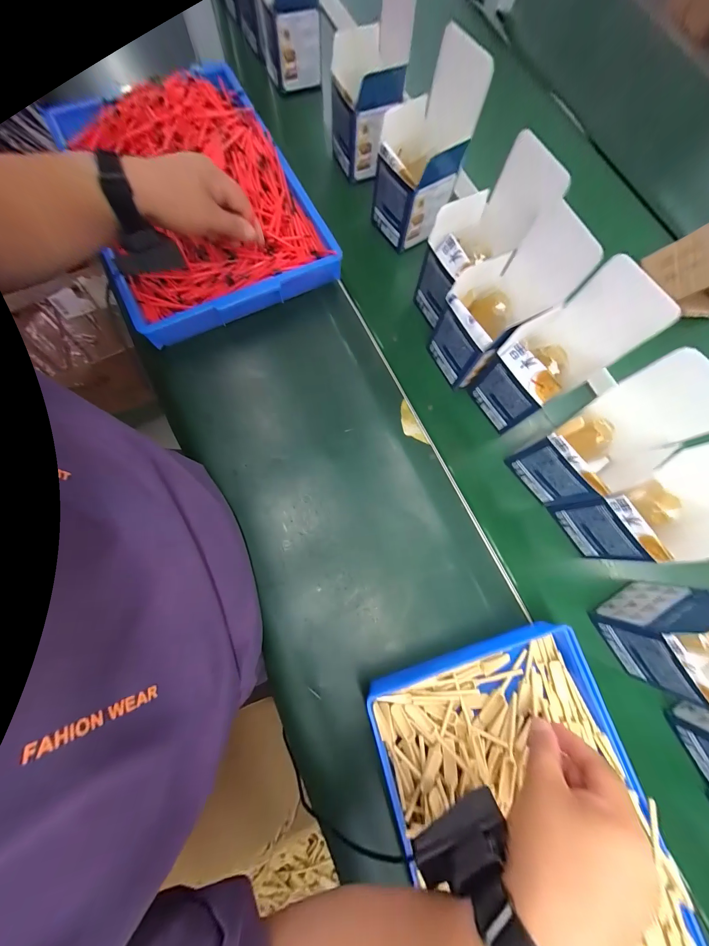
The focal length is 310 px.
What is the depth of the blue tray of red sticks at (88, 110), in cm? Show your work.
Opposite edges: (87, 99), (188, 339)
Physical size ≈ 34.5 cm
Size in pixels = √((188 - 87)² + (339 - 99)²) = 260 px
Distance = focal length × physical size / size in pixels = 310 × 34.5 / 260 = 41.1 cm
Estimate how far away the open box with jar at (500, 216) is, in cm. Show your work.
Opposite edges: (413, 301), (557, 159)
Physical size ≈ 25.1 cm
Size in pixels = √((557 - 413)² + (301 - 159)²) = 202 px
Distance = focal length × physical size / size in pixels = 310 × 25.1 / 202 = 38.5 cm
